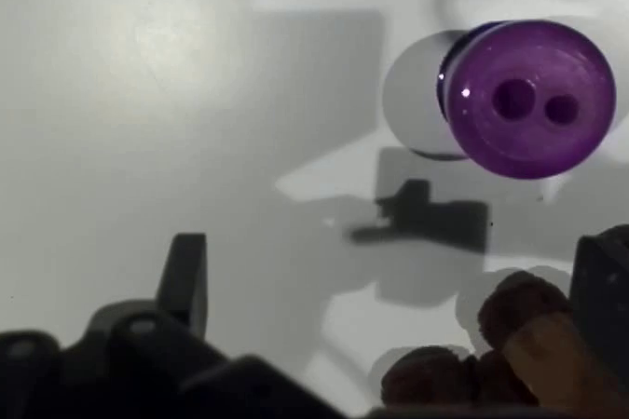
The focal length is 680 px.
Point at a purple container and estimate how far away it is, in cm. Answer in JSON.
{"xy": [526, 85], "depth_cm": 19.7}
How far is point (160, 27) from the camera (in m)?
0.270
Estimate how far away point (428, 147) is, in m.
0.263
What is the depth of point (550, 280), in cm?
26.6
